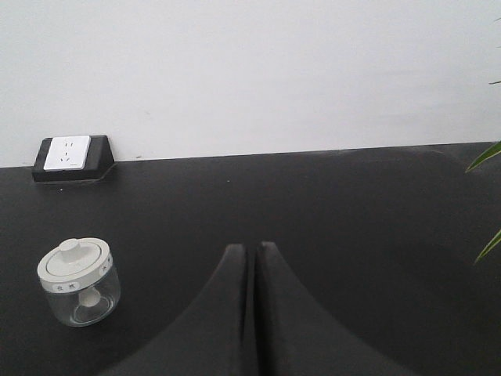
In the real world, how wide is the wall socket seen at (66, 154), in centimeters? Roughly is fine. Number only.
9
